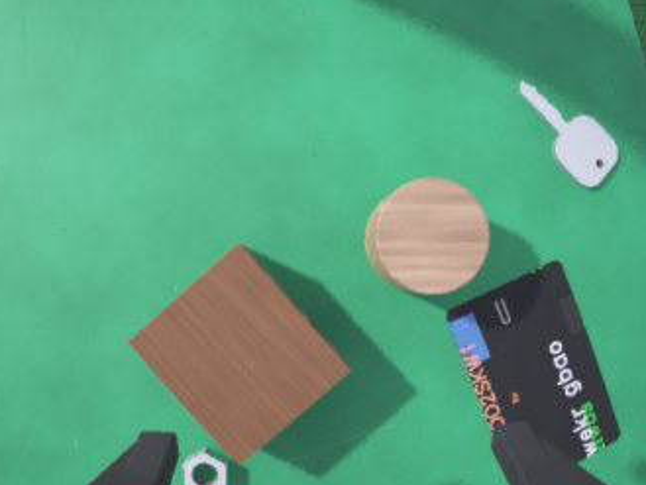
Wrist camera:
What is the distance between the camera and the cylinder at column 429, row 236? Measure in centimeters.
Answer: 19.8 cm.
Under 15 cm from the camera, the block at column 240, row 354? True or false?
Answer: False.
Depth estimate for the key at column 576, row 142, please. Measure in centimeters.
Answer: 23.3 cm.
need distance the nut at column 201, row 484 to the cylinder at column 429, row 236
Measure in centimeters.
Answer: 12.8 cm.
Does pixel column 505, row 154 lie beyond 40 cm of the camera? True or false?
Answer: False.
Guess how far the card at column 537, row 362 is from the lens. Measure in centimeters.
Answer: 23.1 cm.
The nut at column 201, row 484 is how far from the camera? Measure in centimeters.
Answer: 21.8 cm.
